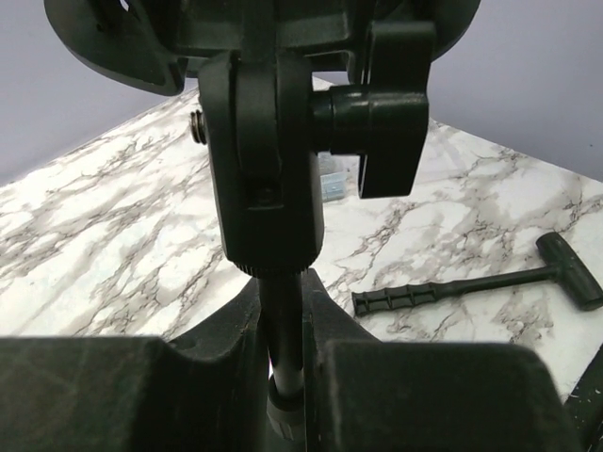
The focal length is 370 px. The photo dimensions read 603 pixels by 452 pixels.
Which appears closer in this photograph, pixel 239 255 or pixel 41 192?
pixel 239 255

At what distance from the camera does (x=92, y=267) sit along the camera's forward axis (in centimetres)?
42.2

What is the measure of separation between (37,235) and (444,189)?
0.515 metres

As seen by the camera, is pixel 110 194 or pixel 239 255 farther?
pixel 110 194

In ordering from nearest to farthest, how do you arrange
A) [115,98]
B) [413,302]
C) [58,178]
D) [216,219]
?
[413,302] → [216,219] → [58,178] → [115,98]

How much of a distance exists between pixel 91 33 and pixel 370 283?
12.33 inches

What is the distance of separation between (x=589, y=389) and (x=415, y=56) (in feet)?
1.027

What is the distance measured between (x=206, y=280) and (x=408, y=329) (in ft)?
0.678

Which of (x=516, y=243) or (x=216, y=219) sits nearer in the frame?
(x=516, y=243)

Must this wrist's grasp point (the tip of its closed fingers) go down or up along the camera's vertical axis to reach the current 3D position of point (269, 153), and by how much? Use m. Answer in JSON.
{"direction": "up", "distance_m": 0.032}

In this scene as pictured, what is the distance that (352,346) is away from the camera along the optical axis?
3.4 centimetres

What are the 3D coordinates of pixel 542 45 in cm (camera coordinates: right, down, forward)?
(26.5, -20.6, 40.6)

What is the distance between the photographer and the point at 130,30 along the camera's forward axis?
7.4 cm

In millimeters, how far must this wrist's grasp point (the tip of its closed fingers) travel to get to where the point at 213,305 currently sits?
237

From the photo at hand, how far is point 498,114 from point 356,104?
502 millimetres

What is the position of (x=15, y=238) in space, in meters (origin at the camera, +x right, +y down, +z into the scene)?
(-0.378, 0.011, 0.478)

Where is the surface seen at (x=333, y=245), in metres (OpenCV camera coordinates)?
(0.031, 0.016, 0.394)

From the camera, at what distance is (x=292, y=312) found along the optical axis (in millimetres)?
99

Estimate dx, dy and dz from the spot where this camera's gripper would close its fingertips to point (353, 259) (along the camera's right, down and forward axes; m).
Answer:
(0.057, 0.011, 0.228)

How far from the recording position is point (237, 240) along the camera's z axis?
76 millimetres

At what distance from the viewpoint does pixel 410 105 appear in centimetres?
6.7

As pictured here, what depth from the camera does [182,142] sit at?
0.576m

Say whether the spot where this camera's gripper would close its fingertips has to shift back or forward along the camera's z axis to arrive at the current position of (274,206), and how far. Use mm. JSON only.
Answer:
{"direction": "back", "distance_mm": 77}

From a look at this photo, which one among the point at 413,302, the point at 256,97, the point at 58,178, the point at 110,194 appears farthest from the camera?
the point at 58,178

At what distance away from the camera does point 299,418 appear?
127 mm

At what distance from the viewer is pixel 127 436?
3.3cm
